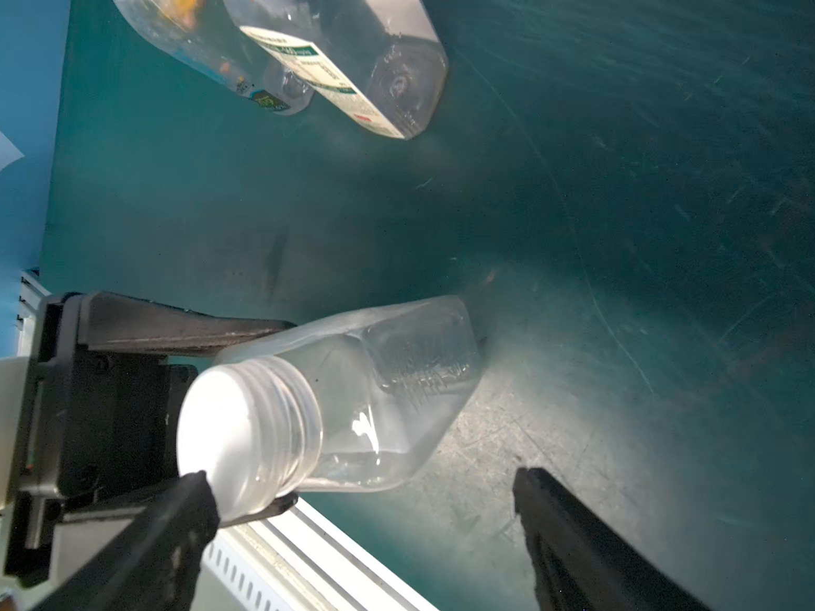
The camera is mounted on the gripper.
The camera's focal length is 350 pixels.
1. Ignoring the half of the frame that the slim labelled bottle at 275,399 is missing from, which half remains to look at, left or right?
Left.
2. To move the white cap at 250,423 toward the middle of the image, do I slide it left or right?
Right.
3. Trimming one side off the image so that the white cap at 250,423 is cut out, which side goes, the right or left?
Left.
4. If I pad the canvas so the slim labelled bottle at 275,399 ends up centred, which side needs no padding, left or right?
Right.
